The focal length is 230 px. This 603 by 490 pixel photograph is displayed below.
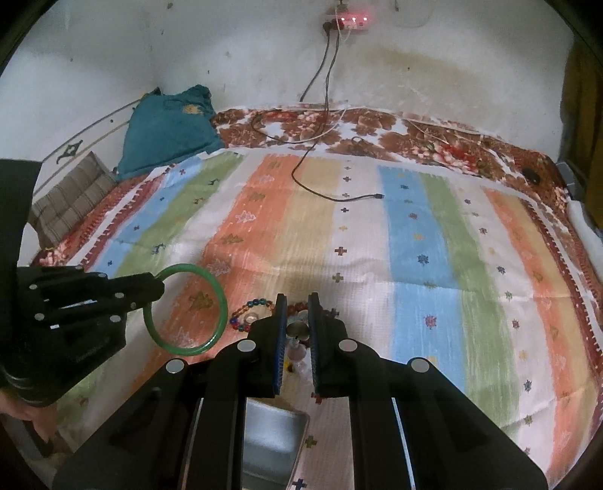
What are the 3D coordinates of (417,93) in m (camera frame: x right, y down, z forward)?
(0.458, -0.606, 0.681)

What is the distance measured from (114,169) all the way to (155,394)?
3.245ft

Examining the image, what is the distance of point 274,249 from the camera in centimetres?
38.6

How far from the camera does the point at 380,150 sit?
0.65m

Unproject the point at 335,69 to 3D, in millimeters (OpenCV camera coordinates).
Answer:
(134, -693, 705)

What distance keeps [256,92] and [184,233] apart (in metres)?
0.78

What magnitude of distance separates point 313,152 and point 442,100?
24.21 inches

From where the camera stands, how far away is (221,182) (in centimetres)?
54.5

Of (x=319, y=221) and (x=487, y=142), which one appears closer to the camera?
(x=319, y=221)

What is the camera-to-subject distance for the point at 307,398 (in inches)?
8.84

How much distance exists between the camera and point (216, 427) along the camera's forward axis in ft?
0.13

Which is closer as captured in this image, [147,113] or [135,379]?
[135,379]

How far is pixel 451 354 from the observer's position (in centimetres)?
24.0

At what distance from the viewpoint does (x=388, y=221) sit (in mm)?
422

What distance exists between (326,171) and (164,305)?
0.47 metres

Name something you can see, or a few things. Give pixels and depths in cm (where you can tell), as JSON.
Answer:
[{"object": "bangle", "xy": [221, 298]}, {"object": "pale stone-bead bracelet", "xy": [298, 332]}, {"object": "grey metal tray", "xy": [275, 441], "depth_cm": 18.3}]

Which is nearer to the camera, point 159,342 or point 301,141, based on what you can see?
point 159,342

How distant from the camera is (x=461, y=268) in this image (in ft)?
1.10
